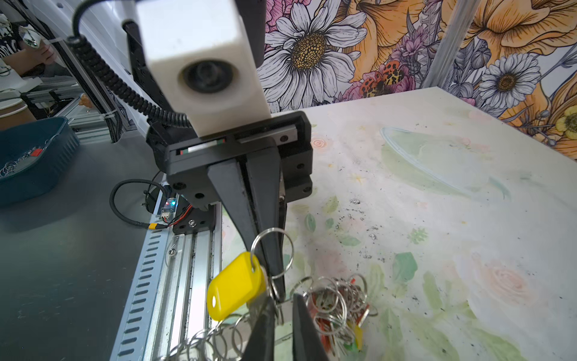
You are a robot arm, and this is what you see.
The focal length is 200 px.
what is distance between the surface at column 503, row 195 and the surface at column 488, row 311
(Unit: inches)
about 8.8 in
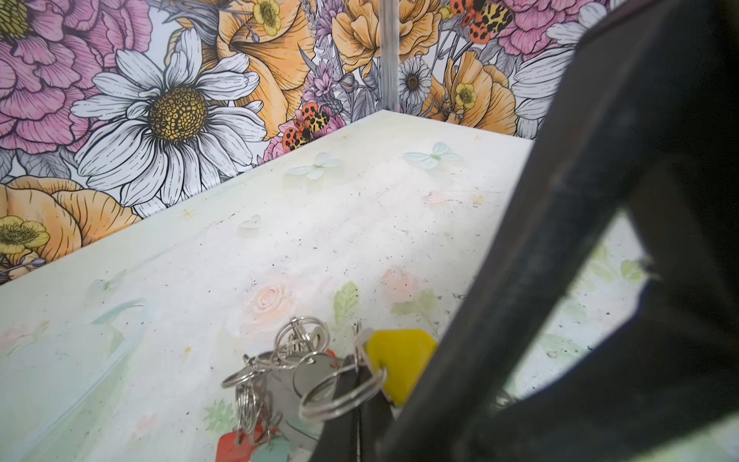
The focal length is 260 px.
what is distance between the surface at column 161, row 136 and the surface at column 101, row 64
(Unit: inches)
about 4.5 in
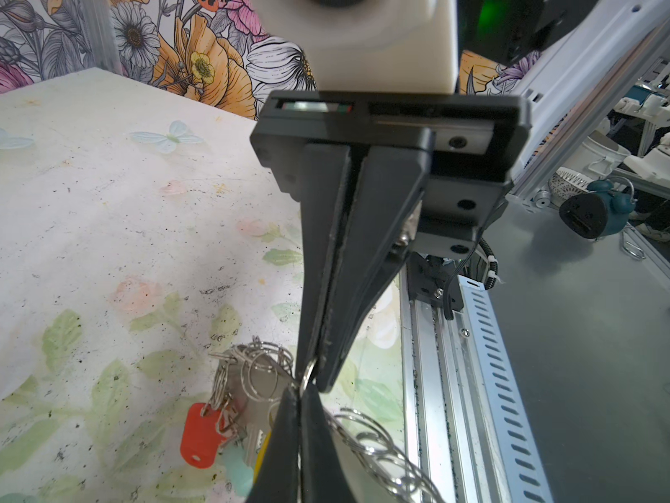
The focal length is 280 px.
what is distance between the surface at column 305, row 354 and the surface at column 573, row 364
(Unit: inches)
about 17.1 in
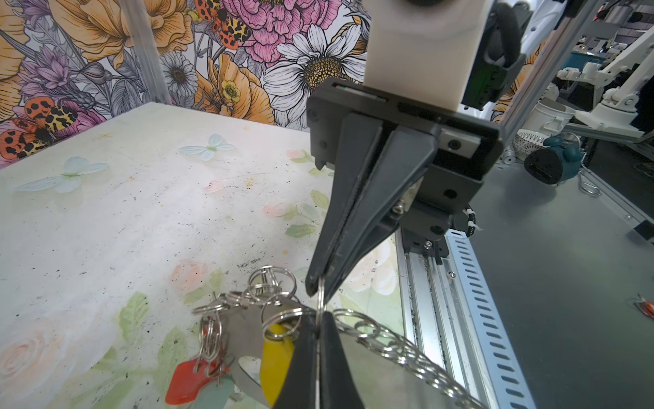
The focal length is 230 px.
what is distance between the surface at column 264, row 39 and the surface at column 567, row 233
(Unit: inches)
about 31.1 in
